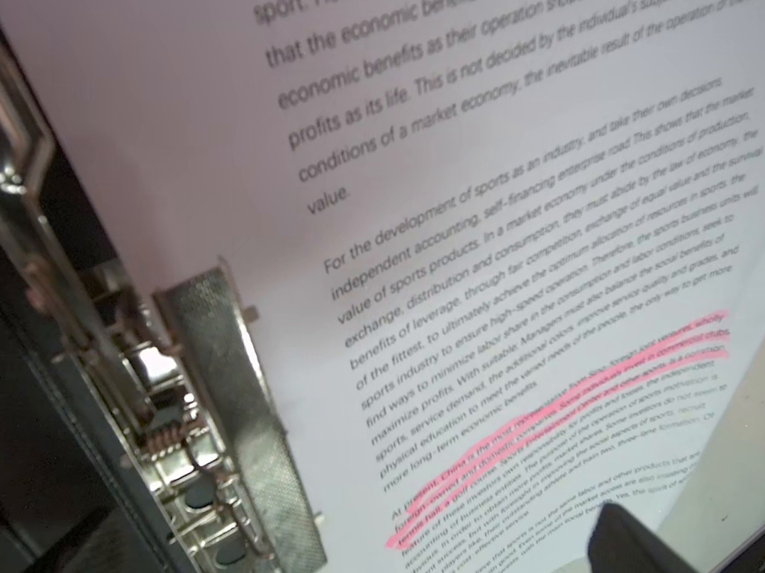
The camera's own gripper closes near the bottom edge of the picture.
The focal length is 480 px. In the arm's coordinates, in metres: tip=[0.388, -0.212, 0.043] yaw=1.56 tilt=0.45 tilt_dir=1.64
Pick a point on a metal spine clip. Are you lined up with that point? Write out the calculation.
Metal spine clip: at (225, 433)
Where the gripper would land: (294, 444)
Gap right in the picture ≈ -0.019 m
Gap up in the picture ≈ 0.030 m
Picture right, in the arm's axes = (cos(yaw), sin(yaw)) = (cos(1.56), sin(1.56)) = (0.011, 1.000)
Picture up, in the arm's axes = (-sin(yaw), cos(yaw)) = (-1.000, 0.011)
Move = gap right * picture right + gap up * picture up = -0.019 * (0.011, 1.000) + 0.030 * (-1.000, 0.011) = (-0.030, -0.019) m
New position = tip + move = (0.388, -0.212) + (-0.030, -0.019) = (0.358, -0.231) m
Distance to move = sqrt((-0.030)^2 + (-0.019)^2) = 0.036 m
Lined up (within 0.02 m)? 0.036 >= 0.02, so no
